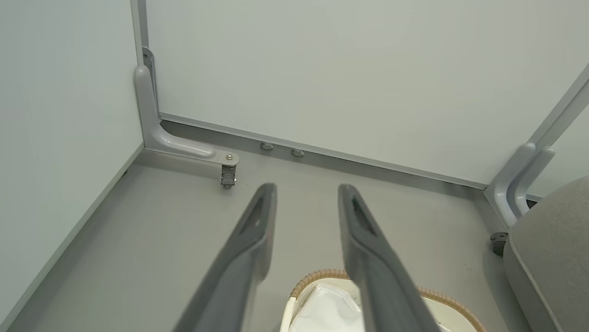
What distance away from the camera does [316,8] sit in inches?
23.59

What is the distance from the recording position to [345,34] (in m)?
0.625

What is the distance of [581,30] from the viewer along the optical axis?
586 mm

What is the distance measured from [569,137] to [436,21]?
497 mm

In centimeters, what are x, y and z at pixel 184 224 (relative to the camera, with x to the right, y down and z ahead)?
(-23.0, 12.2, 62.0)

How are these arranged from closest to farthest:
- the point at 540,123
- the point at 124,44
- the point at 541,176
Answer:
1. the point at 124,44
2. the point at 540,123
3. the point at 541,176

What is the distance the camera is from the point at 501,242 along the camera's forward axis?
2.373 ft

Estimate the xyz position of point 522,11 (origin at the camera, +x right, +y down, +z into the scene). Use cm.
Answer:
(45.5, -30.9, 57.4)

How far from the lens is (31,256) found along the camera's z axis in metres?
0.381

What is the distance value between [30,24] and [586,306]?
0.850 metres

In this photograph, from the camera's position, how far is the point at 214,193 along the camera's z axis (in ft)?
2.310

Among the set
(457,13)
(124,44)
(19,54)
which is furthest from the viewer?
(457,13)

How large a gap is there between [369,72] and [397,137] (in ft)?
0.629

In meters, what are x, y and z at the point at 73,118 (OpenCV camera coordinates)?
(-0.313, -0.068, 0.419)

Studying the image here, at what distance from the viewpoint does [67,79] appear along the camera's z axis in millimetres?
391

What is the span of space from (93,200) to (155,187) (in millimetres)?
176

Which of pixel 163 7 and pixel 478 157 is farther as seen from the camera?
pixel 478 157

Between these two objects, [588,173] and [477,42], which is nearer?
[477,42]

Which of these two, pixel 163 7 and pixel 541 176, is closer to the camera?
pixel 163 7

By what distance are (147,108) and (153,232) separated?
252mm

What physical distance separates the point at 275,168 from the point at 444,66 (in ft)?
1.562

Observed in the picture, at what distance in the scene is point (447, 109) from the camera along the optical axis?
71.0cm

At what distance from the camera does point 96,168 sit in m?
0.499
